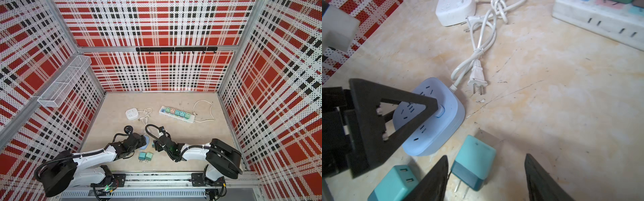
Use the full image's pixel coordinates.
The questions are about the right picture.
The breadth of the teal plug at 475,156 is about 1.7 inches.
